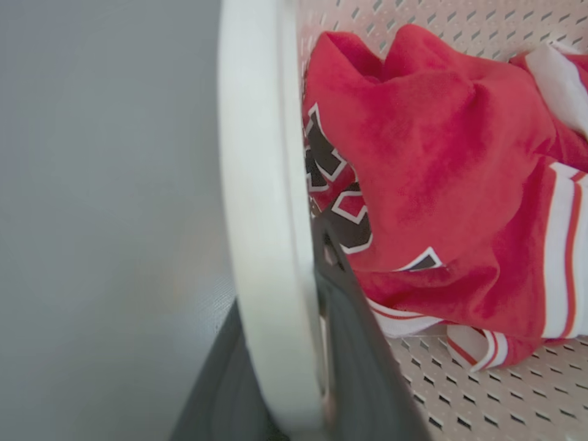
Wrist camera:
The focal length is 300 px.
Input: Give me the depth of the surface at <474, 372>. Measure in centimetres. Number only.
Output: 15.3
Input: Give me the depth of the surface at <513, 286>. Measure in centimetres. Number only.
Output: 13.2
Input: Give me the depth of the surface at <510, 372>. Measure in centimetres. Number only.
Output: 15.3
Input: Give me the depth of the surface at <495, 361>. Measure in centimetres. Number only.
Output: 14.8
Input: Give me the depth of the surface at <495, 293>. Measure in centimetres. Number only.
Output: 13.5
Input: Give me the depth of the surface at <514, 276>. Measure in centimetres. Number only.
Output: 13.2
